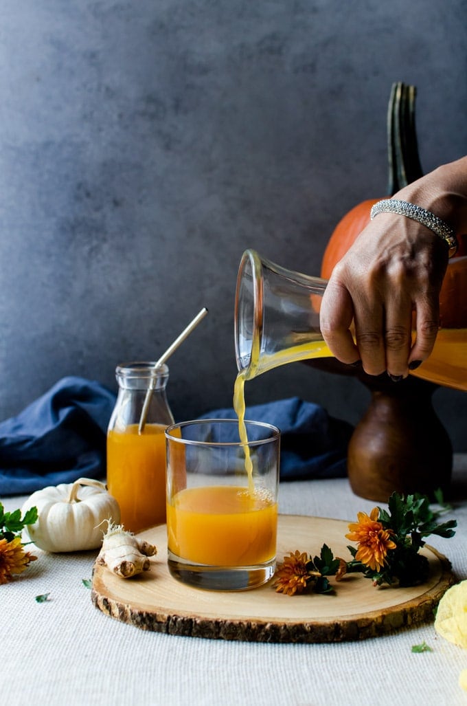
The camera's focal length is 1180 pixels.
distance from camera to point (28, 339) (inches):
50.2
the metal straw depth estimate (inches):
39.0
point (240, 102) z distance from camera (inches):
49.1
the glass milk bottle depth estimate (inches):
38.7
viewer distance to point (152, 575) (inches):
34.1
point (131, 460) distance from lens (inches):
38.8
